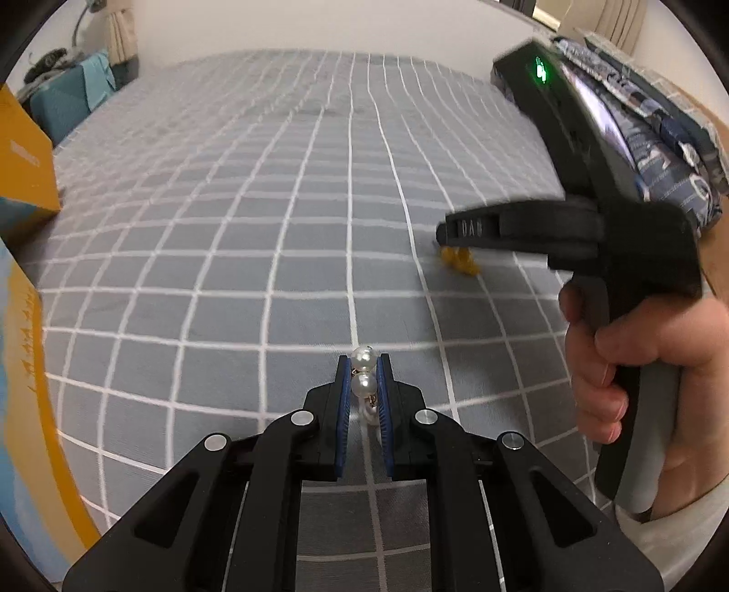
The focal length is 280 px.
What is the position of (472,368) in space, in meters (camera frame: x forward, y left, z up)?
(0.151, -0.064, -0.040)

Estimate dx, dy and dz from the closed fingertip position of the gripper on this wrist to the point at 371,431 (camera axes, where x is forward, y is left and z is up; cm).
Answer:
(-0.6, -0.4, -2.9)

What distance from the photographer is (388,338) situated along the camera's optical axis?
6.14 inches

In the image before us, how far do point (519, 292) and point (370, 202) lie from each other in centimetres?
14.8

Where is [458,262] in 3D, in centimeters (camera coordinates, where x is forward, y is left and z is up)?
(19.4, -6.8, 2.7)

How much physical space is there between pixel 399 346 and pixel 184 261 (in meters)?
0.157

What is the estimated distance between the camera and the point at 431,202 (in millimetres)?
255

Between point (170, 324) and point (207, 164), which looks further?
point (207, 164)

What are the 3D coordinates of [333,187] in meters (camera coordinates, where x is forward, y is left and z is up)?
(0.247, 0.028, 0.105)

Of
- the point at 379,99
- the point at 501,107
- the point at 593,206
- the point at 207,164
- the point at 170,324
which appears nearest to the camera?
the point at 593,206

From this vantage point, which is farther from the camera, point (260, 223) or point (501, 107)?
point (501, 107)

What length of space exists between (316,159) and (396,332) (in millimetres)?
225

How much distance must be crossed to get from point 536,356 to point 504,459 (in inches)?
5.42

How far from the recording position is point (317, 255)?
188 mm

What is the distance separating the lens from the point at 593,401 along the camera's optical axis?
0.086m

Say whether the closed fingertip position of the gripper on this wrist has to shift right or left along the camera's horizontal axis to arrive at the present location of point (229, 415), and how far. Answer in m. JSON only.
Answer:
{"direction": "left", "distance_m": 0.065}

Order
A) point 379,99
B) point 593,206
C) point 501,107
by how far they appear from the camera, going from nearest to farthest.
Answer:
point 593,206 < point 379,99 < point 501,107

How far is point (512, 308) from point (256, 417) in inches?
7.11

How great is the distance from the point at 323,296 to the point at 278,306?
0.091 ft

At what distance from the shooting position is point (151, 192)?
0.704 ft

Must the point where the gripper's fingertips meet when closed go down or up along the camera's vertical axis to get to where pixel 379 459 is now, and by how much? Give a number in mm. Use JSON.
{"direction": "down", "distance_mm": 41}

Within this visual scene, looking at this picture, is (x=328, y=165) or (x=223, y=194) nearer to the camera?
(x=223, y=194)

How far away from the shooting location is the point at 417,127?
0.423m

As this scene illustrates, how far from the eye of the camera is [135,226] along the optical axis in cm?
18.2

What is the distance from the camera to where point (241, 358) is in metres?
0.136

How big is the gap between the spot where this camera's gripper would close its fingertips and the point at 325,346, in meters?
0.028

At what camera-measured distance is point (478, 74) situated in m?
0.754
